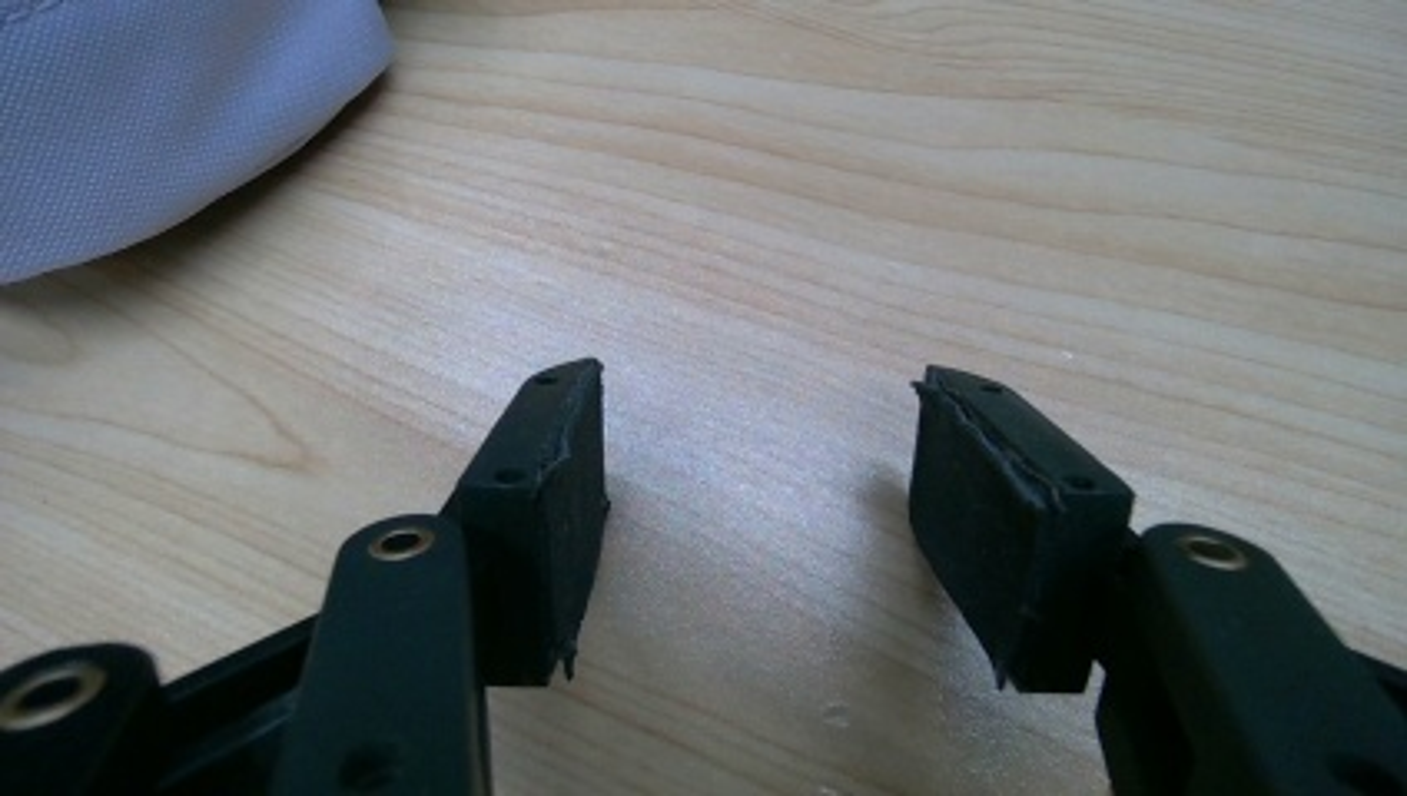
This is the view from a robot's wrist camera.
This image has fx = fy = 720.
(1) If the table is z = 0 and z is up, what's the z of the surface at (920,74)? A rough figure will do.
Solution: 0 inches
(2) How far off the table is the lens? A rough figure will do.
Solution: 4 inches
